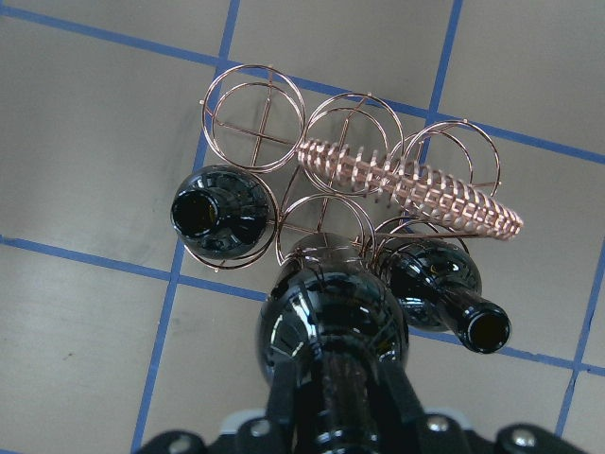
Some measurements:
[INFO] range to point (455,301): 26.4 centimetres
[INFO] range to point (231,241): 30.7 centimetres
[INFO] range to point (87,101): 46.5 centimetres
[INFO] range to point (497,26): 47.6 centimetres
